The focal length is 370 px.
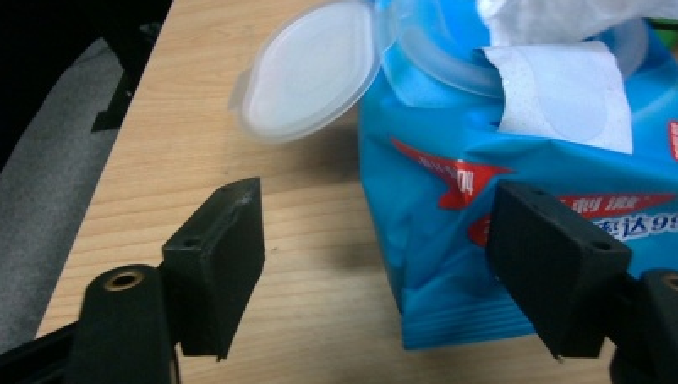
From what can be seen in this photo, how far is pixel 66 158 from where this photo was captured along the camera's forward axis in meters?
1.132

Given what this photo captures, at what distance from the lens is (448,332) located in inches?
4.22

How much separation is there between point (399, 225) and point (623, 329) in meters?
0.060

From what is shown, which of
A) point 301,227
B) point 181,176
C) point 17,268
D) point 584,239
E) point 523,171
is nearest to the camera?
point 584,239

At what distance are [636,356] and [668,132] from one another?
9.7 cm

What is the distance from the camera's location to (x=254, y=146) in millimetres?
215

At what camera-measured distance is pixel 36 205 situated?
1040 millimetres

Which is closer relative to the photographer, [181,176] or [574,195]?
[574,195]

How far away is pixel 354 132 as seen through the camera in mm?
208

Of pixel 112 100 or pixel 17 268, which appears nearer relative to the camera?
pixel 17 268

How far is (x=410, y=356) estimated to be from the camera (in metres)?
0.137

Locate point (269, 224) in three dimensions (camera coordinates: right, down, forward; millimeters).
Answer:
(-34, 16, 182)

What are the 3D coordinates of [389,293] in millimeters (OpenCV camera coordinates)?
(21, 42, 152)

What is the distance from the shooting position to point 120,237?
19.3 cm

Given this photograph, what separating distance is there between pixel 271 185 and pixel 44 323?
12.3 centimetres

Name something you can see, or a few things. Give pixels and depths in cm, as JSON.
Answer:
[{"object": "white wipe", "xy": [568, 92], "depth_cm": 12.1}]

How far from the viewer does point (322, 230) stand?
17.4 centimetres

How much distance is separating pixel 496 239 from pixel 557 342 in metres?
0.028
